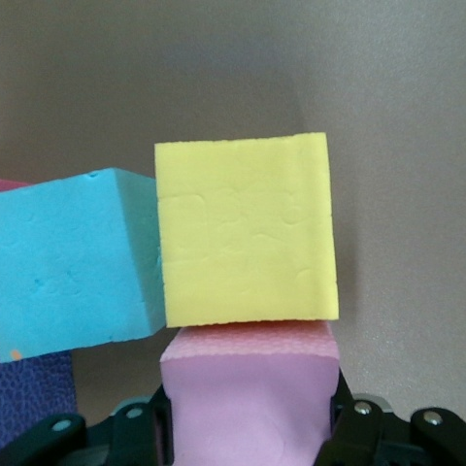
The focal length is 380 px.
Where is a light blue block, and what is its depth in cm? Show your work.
Location: (68, 262)
Edges: (56, 180), (86, 346)
Apparent span = sqrt((86 - 56)**2 + (346 - 180)**2) = 169 px
Physical span ~ 5.9 cm
Distance = focal length * physical span / apparent span = 380 * 5.9 / 169 = 13.3 cm
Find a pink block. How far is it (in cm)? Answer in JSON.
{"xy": [249, 388], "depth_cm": 11.8}
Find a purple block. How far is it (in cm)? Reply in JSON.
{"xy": [9, 403], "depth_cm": 14.9}
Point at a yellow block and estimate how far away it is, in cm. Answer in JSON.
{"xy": [247, 233], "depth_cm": 12.7}
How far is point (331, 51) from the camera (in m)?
0.18
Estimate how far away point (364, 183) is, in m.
0.18
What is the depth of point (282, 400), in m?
0.12
